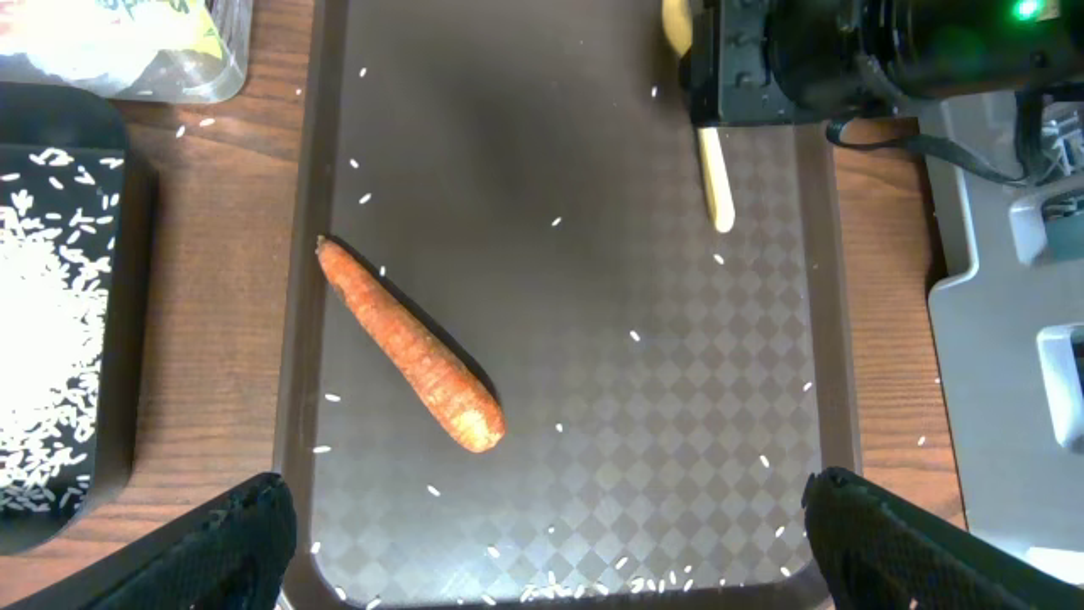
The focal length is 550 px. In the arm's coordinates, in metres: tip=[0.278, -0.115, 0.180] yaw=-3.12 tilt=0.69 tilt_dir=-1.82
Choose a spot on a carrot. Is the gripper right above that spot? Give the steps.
Carrot: at (458, 399)
Going straight down, the gripper lands at: (466, 448)
Gap right in the image ≈ -0.006 m
Gap up in the image ≈ 0.022 m
Image right, in the arm's axes = (cos(yaw), sin(yaw)) = (cos(-3.12), sin(-3.12)) = (-1.000, -0.022)
Image up, in the arm's axes = (-sin(yaw), cos(yaw)) = (0.022, -1.000)
Move = gap right × image right + gap up × image up = -0.006 × (-1.000, -0.022) + 0.022 × (0.022, -1.000) = (0.006, -0.022) m
Target = tip + move = (0.278, -0.115) + (0.006, -0.022) = (0.284, -0.137) m
Length of the move = √(0.006² + (-0.022)²) = 0.023 m
Lined up (within 0.02 m)? 0.023 ≥ 0.02, so no
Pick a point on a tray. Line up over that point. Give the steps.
Tray: at (495, 104)
Going straight down, the gripper lands at: (466, 448)
Gap right in the image ≈ 0.011 m
Gap up in the image ≈ 0.186 m
Image right, in the arm's axes = (cos(yaw), sin(yaw)) = (cos(-3.12), sin(-3.12)) = (-1.000, -0.022)
Image up, in the arm's axes = (-sin(yaw), cos(yaw)) = (0.022, -1.000)
Move = gap right × image right + gap up × image up = 0.011 × (-1.000, -0.022) + 0.186 × (0.022, -1.000) = (-0.007, -0.186) m
Target = tip + move = (0.278, -0.115) + (-0.007, -0.186) = (0.271, -0.301) m
Length of the move = √((-0.007)² + (-0.186)²) = 0.186 m
Already lined up (within 0.02 m)? 0.186 ≥ 0.02, so no
